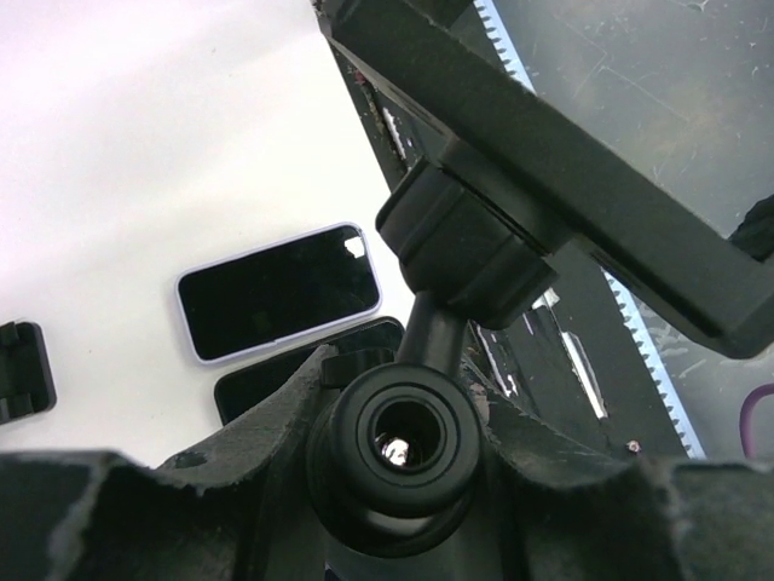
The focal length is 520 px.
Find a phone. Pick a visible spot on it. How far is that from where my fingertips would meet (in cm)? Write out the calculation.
Where the fingertips would meet: pixel (389, 357), depth ≈ 14.9 cm
Phone: pixel (283, 291), depth ≈ 40.2 cm
Ahead = object depth - fingertip depth = 40.2 - 14.9 = 25.3 cm
Right of the fingertips ≈ -8.5 cm
Down from the fingertips ≈ -2.0 cm
Total distance = √(ahead² + right² + down²) = √(25.3² + (-8.5)² + (-2.0)²) = 26.8 cm
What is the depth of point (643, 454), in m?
0.400
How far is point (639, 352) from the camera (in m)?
0.411
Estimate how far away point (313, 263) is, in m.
0.407
